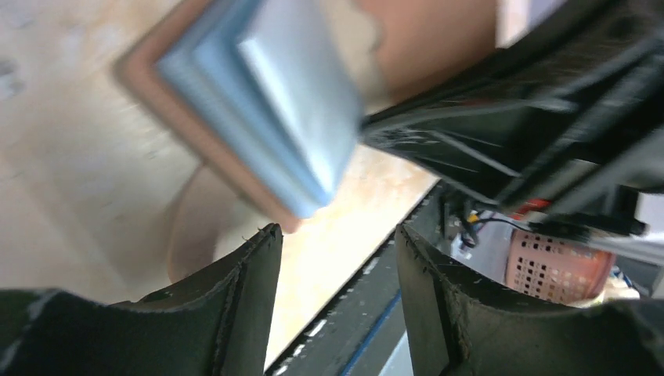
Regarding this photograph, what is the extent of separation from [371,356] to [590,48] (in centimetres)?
25.8

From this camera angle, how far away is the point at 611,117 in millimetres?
129

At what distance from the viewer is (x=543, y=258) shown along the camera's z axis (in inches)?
28.42

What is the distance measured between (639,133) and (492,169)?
60 mm

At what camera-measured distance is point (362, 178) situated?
0.223 meters

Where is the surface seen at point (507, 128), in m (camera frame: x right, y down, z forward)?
(0.080, -0.028, 0.158)

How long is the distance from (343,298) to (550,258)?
0.662 meters

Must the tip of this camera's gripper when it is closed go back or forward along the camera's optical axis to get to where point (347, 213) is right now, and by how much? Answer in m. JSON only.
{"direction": "forward", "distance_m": 0.067}

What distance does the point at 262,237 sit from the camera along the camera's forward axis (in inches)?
4.85

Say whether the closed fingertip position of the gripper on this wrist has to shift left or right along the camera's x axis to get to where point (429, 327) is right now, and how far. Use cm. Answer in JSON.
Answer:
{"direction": "right", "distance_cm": 2.6}

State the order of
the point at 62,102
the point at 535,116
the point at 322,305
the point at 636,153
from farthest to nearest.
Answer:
the point at 322,305 > the point at 535,116 > the point at 636,153 > the point at 62,102

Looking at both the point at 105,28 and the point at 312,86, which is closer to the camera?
the point at 105,28

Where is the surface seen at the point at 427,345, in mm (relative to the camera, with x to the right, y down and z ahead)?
(26, 45, 96)

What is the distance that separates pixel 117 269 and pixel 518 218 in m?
0.179

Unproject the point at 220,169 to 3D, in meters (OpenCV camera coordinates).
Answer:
(-0.047, -0.007, 0.134)

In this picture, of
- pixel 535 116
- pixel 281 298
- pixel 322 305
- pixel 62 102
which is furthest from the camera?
pixel 322 305

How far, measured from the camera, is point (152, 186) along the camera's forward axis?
115 millimetres

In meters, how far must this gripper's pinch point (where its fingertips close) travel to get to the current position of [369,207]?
0.092

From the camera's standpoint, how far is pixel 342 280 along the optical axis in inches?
9.06

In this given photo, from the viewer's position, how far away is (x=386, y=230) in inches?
10.53

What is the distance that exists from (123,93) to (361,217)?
0.161 metres

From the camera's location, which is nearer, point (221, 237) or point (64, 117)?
point (64, 117)

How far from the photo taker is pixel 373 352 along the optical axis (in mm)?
281

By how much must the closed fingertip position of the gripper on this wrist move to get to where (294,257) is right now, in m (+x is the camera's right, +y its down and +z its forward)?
(-0.023, 0.018, 0.034)

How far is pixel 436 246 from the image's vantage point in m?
0.362

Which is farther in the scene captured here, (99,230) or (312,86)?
(312,86)

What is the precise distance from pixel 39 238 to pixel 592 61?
184 millimetres
